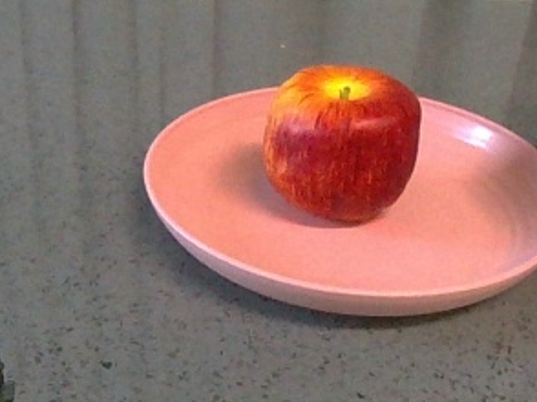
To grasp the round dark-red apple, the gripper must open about 68 millimeters.
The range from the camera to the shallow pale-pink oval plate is 332 millimeters.
